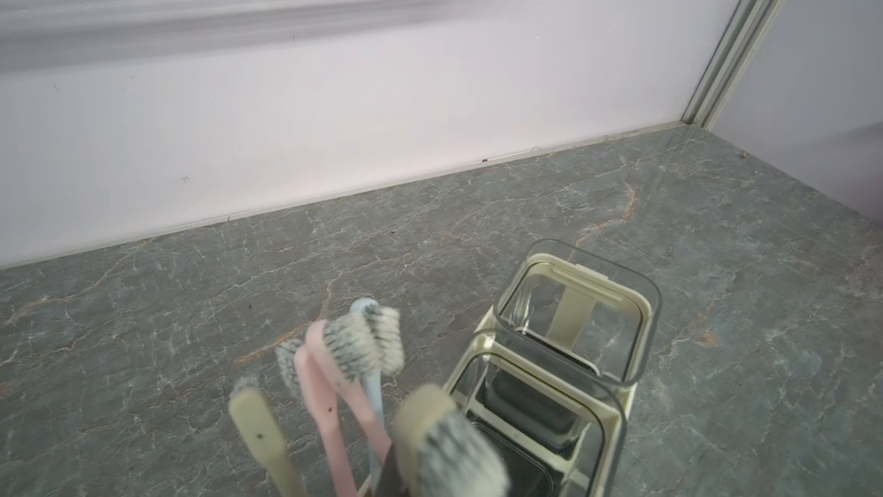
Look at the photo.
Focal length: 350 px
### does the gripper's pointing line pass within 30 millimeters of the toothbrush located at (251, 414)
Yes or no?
no

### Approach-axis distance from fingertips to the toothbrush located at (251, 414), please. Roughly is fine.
The toothbrush located at (251, 414): 0.01 meters.

